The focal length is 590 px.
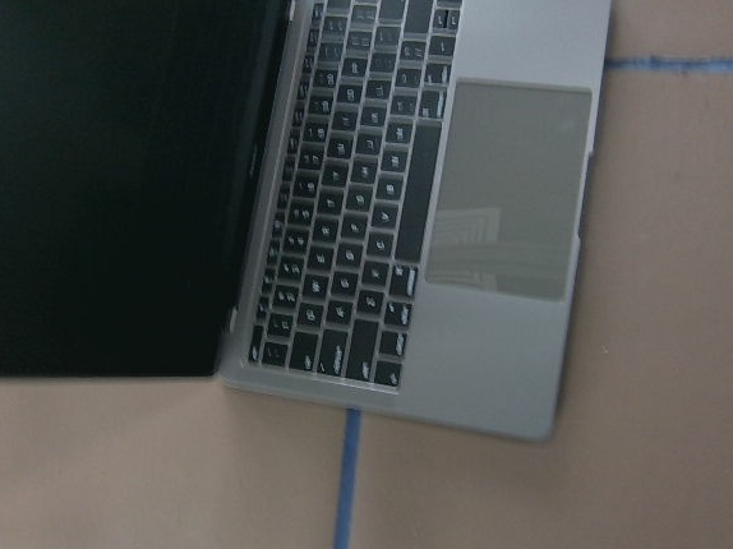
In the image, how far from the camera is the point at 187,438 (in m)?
0.39

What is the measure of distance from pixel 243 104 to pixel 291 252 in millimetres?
100

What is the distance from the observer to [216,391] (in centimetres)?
39.6

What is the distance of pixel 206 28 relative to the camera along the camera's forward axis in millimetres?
343

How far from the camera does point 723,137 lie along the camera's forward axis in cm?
36.1

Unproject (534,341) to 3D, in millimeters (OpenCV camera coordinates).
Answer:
(102, 41, 360)

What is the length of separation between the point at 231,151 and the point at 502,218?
0.18 meters

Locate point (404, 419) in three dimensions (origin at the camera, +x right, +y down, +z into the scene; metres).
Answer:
(0.024, 0.091, 0.372)

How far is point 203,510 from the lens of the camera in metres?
0.39

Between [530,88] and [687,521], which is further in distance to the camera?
[530,88]

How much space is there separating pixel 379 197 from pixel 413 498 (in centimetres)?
19.2

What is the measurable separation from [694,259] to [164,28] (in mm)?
327

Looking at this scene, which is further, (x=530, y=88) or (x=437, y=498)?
(x=530, y=88)

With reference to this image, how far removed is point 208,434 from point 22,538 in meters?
0.15

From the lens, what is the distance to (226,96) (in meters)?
0.37

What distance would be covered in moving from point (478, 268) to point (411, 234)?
0.157 feet

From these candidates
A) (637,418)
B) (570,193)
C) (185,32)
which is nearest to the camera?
(185,32)

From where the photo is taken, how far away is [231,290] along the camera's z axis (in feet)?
1.30

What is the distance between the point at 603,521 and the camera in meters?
0.34

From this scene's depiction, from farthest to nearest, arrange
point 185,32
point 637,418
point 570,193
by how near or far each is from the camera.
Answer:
point 570,193 → point 637,418 → point 185,32

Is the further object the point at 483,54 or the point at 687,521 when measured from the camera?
the point at 483,54

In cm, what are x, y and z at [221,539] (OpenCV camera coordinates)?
(-9.4, 17.1, 38.1)

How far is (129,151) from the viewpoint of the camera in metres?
0.30
